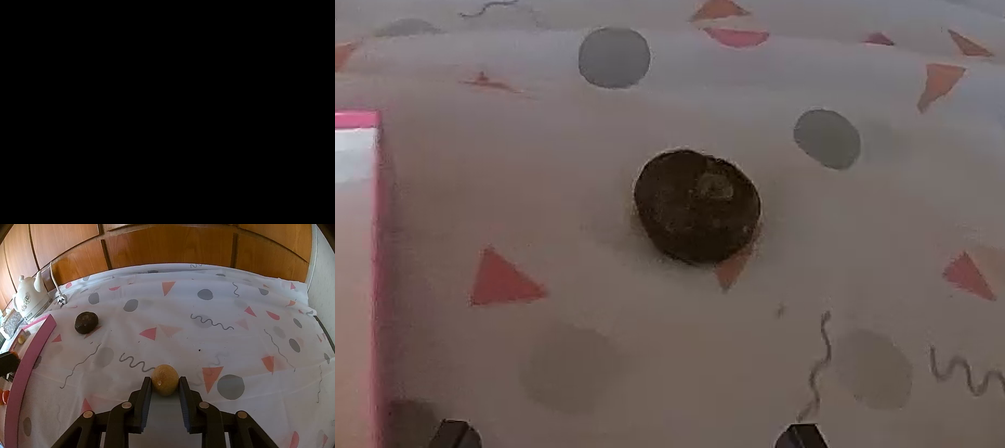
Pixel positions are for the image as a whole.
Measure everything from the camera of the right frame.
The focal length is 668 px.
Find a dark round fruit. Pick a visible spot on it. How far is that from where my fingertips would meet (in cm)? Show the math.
Where the fingertips would meet: pixel (621, 432), depth ≈ 13.1 cm
Dark round fruit: pixel (698, 205), depth ≈ 22.2 cm
Forward = object depth − fingertip depth = 22.2 − 13.1 = 9.1 cm
Right of the fingertips ≈ 2.5 cm
Down from the fingertips ≈ -5.2 cm
Total distance = √(forward² + right² + down²) = √(9.1² + 2.5² + (-5.2)²) = 10.8 cm
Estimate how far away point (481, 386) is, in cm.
18.9
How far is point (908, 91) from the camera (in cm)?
29.4
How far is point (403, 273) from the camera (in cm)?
20.8
